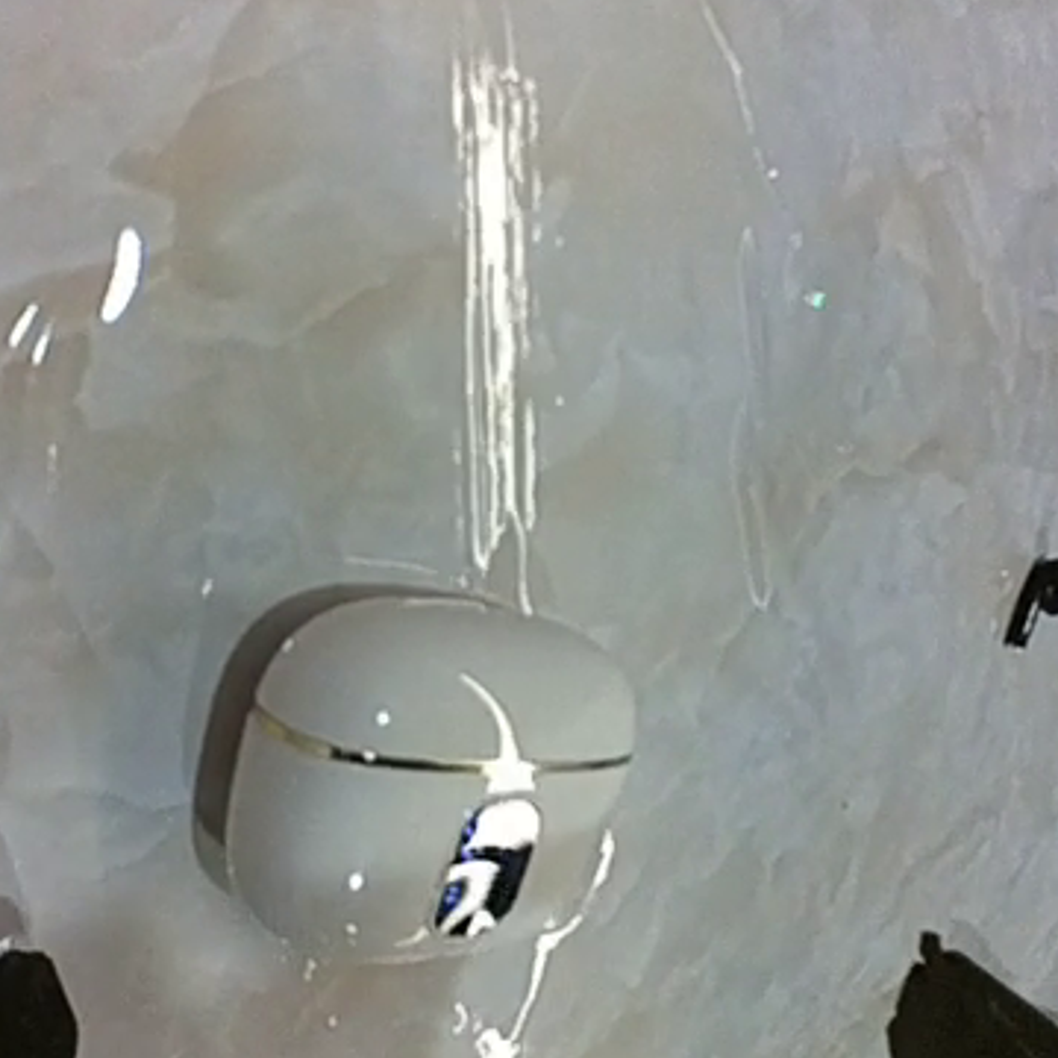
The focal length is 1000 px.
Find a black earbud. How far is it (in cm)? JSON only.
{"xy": [1050, 595], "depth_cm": 25.4}
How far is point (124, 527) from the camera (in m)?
0.10
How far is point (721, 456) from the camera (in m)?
0.16
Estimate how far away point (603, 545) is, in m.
0.15
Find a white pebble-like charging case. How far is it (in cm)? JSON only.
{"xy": [436, 750], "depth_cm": 10.6}
